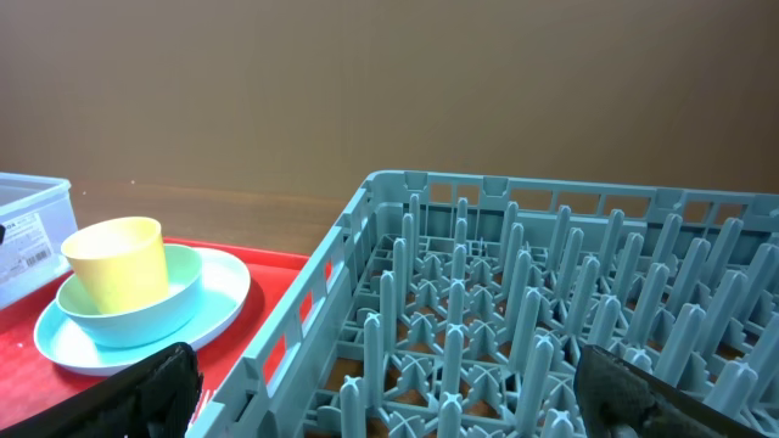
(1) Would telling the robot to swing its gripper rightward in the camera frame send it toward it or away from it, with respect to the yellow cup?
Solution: away from it
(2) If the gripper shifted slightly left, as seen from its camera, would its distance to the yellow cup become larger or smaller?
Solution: smaller
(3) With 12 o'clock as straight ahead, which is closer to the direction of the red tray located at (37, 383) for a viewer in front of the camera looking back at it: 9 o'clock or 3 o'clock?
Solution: 3 o'clock
